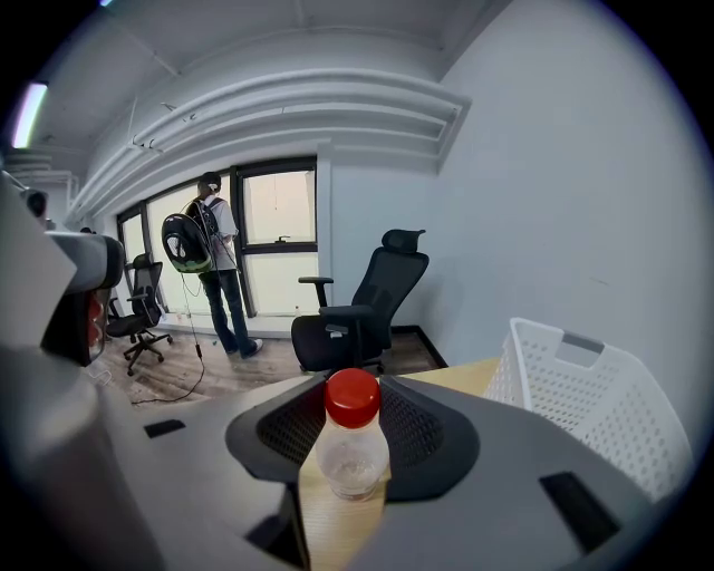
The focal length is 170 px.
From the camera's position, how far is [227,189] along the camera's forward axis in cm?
138.3

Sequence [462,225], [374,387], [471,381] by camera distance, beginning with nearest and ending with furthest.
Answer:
[374,387], [471,381], [462,225]

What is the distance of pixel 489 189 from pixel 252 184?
2.022 meters

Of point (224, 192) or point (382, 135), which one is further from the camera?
point (224, 192)

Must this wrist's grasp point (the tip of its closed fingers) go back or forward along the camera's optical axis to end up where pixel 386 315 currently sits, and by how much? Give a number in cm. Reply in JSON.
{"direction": "forward", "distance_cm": 85.0}

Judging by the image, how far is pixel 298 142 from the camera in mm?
1099

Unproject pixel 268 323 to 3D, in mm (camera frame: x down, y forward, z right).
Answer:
(345, 1735, -953)

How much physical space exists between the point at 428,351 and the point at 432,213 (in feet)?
4.170

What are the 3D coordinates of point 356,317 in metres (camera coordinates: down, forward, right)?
(0.102, 0.695, 0.006)

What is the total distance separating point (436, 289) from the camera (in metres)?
1.392

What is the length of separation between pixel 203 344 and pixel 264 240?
4.359 ft

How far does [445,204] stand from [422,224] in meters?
0.271

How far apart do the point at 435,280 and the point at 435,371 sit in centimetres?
118.8

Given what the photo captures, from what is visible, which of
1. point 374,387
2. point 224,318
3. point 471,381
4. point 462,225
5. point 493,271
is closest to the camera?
point 374,387

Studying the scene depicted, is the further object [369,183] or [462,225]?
[369,183]

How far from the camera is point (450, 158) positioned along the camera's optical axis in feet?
3.373

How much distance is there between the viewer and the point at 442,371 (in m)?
0.381

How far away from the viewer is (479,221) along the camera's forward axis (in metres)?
0.854

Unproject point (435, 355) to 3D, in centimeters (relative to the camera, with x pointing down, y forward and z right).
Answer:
(54.9, 135.5, 70.8)

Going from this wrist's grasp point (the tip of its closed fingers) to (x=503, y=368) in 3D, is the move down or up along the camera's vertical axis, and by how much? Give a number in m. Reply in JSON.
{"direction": "down", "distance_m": 0.037}

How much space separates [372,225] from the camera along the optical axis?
4.579 feet

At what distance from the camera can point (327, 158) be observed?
1.170 metres

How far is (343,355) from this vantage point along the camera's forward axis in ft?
2.938

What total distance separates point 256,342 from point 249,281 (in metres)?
0.706

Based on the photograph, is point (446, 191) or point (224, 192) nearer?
point (446, 191)

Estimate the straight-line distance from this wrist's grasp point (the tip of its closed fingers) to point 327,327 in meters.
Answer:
0.993

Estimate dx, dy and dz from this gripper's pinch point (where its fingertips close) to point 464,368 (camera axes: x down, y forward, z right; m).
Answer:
(0.148, 0.275, 0.298)
